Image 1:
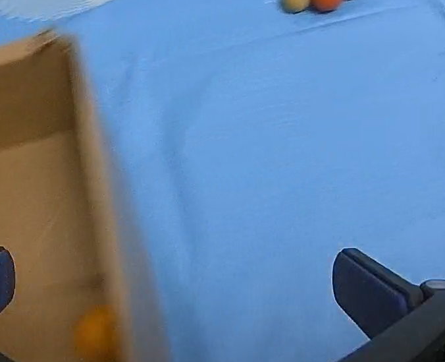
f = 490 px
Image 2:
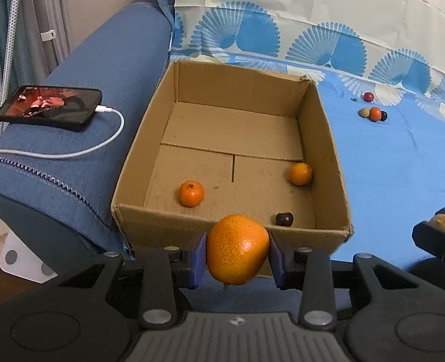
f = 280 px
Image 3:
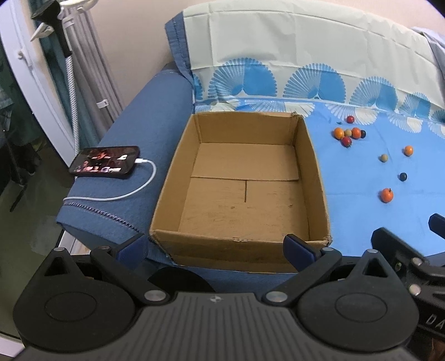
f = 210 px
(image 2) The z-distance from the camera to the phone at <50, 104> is 32.1 cm.
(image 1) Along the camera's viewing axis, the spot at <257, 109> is 42.1 cm out.
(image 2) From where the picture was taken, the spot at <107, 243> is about 32.5 cm away.
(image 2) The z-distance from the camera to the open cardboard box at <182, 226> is 30.3 cm.
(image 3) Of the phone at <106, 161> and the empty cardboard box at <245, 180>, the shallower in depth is the phone.
